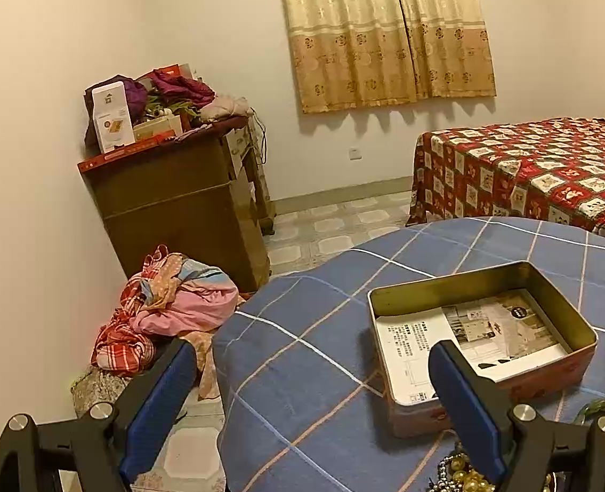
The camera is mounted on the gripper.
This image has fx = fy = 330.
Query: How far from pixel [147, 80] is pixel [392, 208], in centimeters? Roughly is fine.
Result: 171 cm
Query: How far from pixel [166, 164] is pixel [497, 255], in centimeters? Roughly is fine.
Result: 108 cm
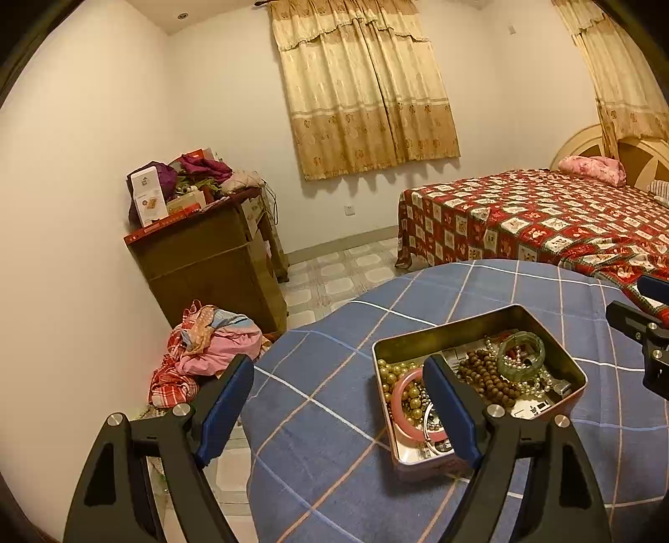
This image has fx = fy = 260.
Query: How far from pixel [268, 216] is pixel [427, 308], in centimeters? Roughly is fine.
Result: 175 cm
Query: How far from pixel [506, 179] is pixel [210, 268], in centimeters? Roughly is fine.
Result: 173 cm
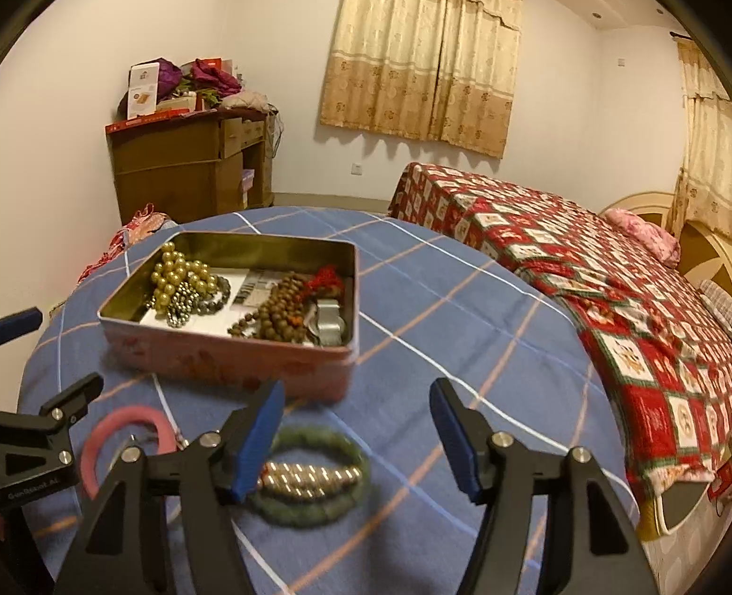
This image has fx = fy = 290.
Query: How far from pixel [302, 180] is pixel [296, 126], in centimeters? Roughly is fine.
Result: 46 cm
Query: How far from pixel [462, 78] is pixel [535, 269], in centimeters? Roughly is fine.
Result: 205 cm
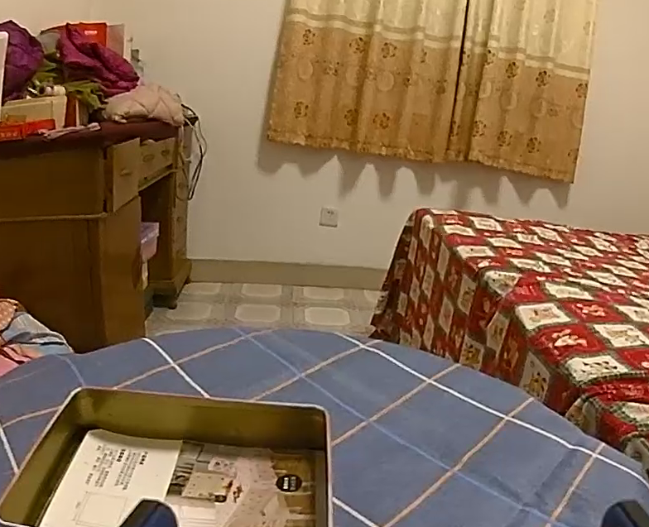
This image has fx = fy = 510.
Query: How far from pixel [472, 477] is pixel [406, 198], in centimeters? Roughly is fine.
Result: 215 cm
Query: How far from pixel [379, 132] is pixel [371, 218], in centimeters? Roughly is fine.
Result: 43 cm
